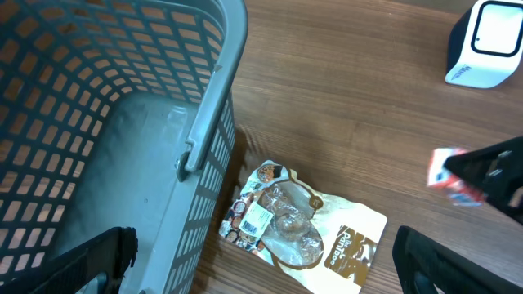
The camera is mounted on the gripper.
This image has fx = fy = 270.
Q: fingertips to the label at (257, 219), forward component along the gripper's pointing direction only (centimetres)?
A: Around 25.6 cm forward.
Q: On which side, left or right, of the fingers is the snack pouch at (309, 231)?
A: I'd say right.
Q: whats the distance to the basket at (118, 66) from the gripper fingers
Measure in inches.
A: Around 16.4 in to the basket at (118, 66).
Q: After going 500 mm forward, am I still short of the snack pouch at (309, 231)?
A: No.
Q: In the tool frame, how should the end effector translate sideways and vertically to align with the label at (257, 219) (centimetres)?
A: In the gripper's frame, pointing the fingers straight at the label at (257, 219) calls for a shift of 0.8 cm left and 21.4 cm down.
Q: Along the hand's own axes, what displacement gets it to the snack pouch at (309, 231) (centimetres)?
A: Move the gripper 7.3 cm right, 22.4 cm down and 24.0 cm forward.
